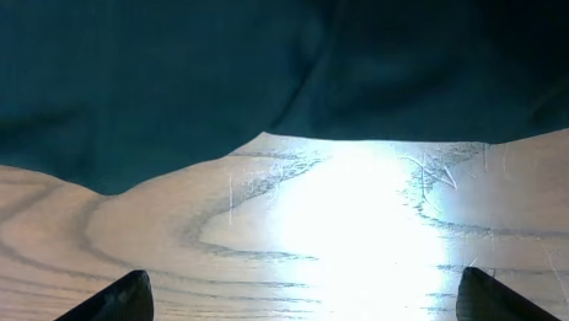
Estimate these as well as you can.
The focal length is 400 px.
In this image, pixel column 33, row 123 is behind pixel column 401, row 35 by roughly 10.2 centimeters.
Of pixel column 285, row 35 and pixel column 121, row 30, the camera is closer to pixel column 285, row 35.
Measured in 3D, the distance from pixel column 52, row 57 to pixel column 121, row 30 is 5.6 centimeters.
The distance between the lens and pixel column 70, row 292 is 32.1 centimeters.
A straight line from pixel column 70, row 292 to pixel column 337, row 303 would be 21.6 centimeters long.
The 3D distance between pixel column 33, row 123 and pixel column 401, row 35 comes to 24.1 centimeters.
